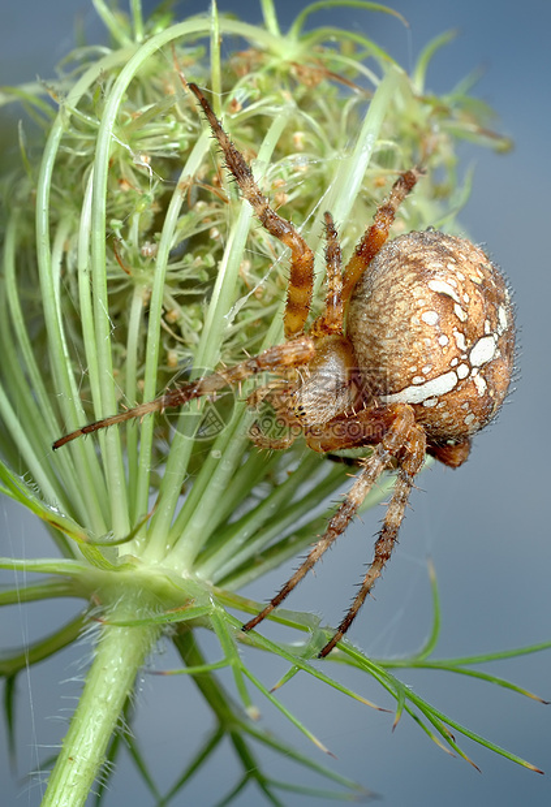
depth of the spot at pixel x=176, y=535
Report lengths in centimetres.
approximately 6.9 cm

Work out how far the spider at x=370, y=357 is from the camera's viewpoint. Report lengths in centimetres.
approximately 7.2 cm

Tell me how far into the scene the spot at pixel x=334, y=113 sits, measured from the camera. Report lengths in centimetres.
approximately 7.6 cm

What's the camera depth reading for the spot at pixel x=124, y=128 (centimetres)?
approximately 6.9 cm

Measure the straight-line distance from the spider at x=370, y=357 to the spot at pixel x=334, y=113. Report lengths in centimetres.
approximately 1.6 cm

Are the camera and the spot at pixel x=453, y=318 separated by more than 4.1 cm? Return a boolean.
true

